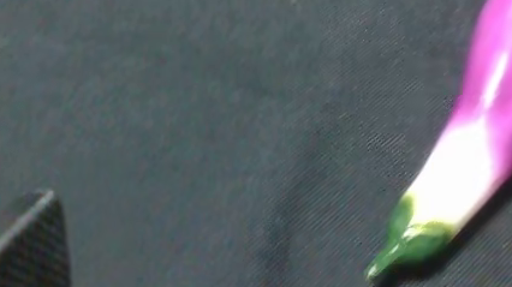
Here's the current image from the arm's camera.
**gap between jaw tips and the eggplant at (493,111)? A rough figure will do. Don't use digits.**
twenty-four centimetres

